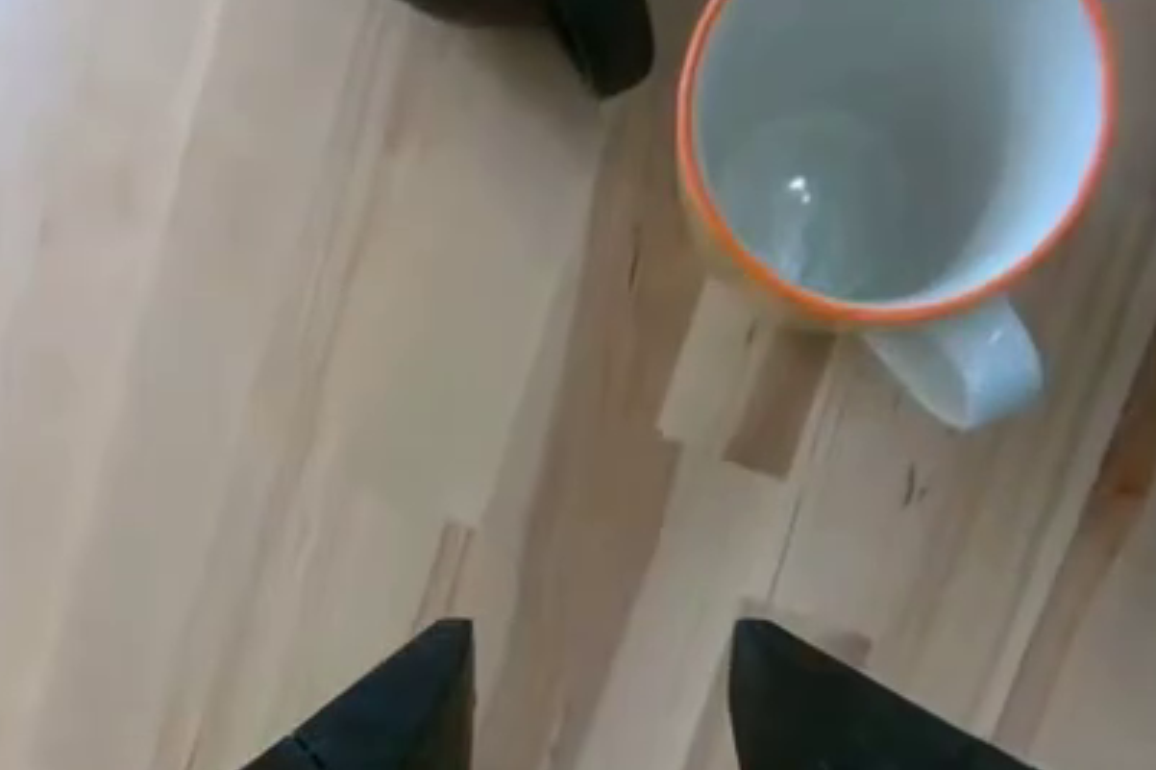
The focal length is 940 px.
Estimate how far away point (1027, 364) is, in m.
0.198
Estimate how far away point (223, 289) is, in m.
0.315
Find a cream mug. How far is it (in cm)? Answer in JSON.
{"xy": [892, 93], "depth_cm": 25.2}
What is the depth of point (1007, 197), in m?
0.214
